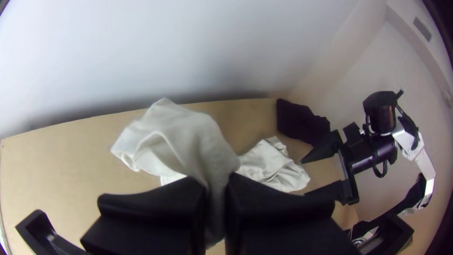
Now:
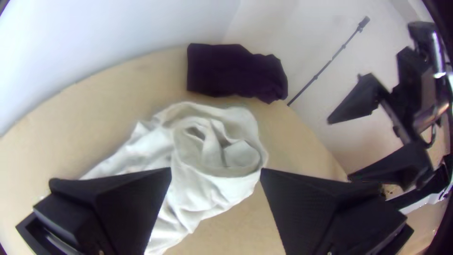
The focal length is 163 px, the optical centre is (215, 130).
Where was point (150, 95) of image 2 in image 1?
[258, 126]
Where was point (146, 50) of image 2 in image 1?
[246, 90]
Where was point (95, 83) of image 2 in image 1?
[226, 106]
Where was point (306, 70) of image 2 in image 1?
hidden
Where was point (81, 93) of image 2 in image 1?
[219, 109]
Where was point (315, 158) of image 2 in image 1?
hidden
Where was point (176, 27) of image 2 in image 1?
[268, 80]
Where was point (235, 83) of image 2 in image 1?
[301, 132]
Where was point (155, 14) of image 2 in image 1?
[260, 69]
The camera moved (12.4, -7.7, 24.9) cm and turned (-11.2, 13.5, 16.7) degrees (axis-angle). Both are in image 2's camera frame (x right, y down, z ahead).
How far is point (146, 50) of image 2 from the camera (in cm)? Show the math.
In image 1: (246, 90)
Lens distortion: too large to triangulate
Estimated depth ≈ 46.2 cm
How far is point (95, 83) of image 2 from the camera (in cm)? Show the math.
In image 1: (226, 106)
Lens distortion: too large to triangulate
Estimated depth ≈ 26.1 cm
